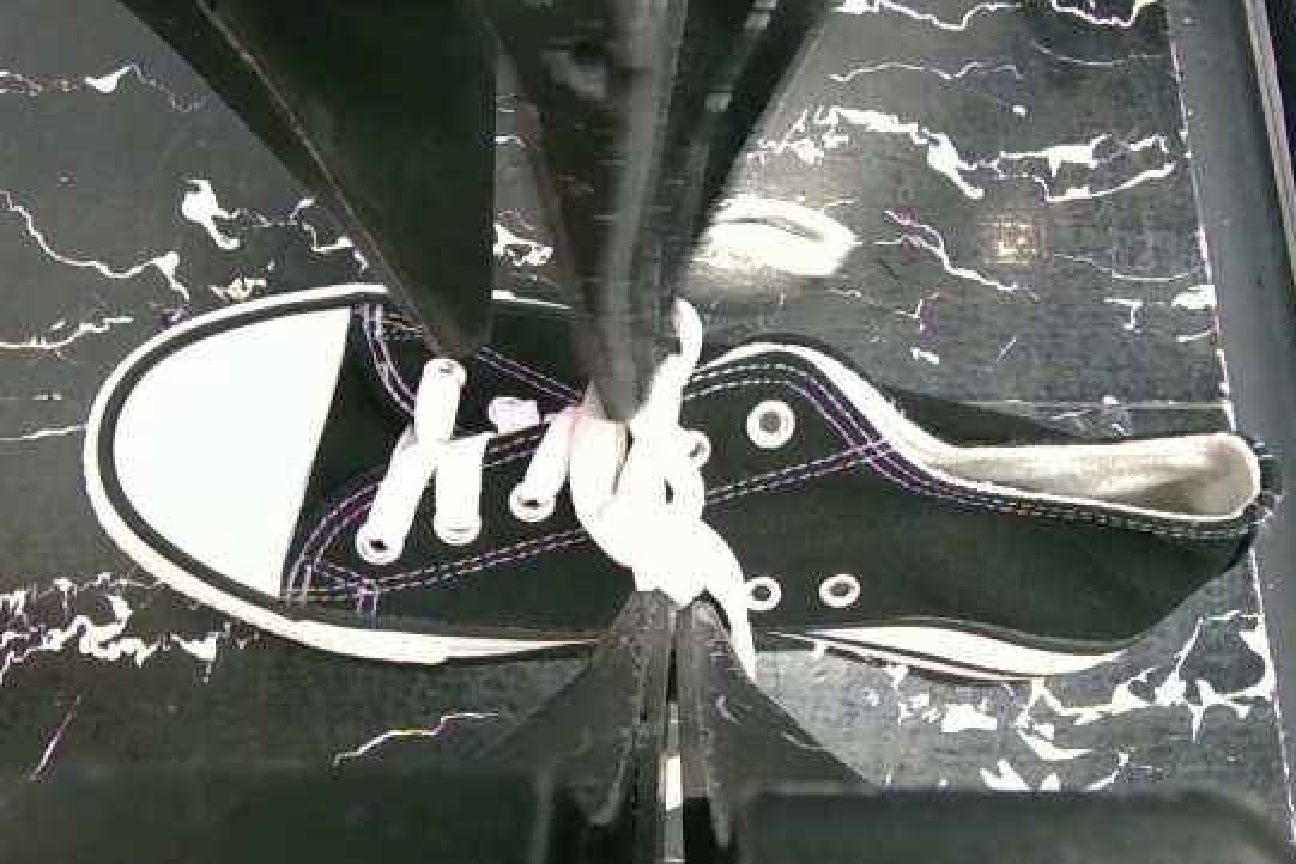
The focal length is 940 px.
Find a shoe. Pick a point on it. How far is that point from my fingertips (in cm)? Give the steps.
Where the fingertips would meet: pixel (681, 625), depth ~ 14.9 cm
Shoe: pixel (288, 460), depth ~ 19.8 cm
Ahead = object depth - fingertip depth = 19.8 - 14.9 = 4.9 cm
Right of the fingertips ~ -8.4 cm
Down from the fingertips ~ -2.9 cm
Total distance = sqrt(ahead**2 + right**2 + down**2) = sqrt(4.9**2 + (-8.4)**2 + (-2.9)**2) = 10.1 cm
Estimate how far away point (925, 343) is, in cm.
26.3
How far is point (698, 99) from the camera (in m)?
0.125
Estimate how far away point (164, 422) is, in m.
0.199
